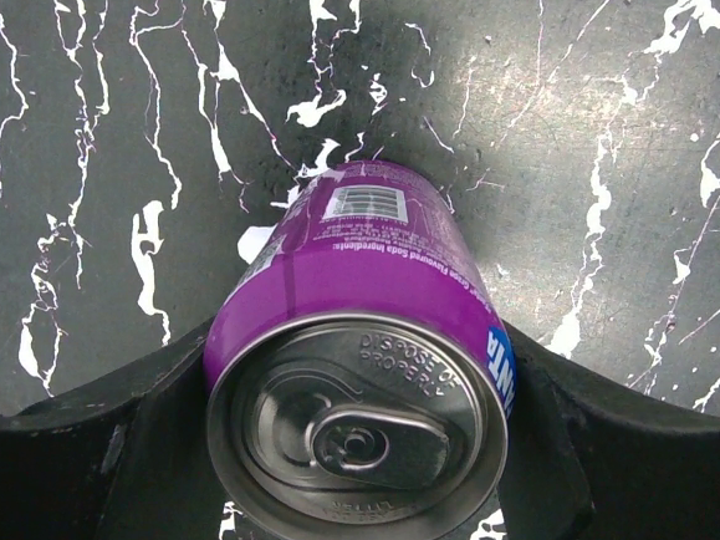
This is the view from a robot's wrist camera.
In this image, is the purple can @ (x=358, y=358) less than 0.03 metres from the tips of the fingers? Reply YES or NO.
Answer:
NO
